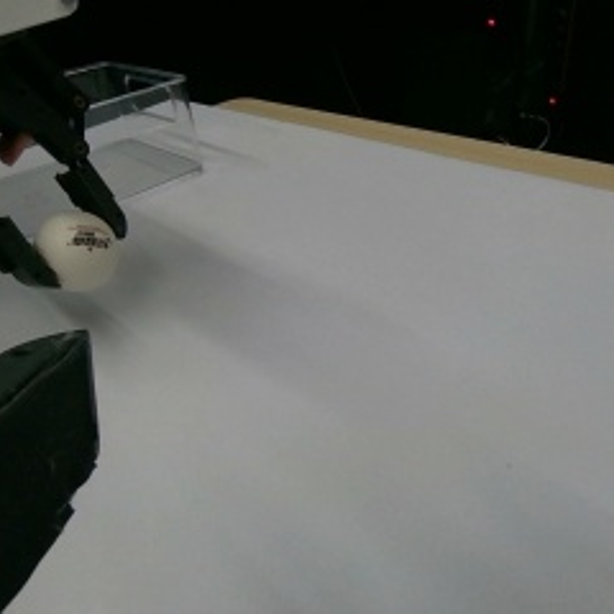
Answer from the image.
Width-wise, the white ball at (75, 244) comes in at 0.03 metres.
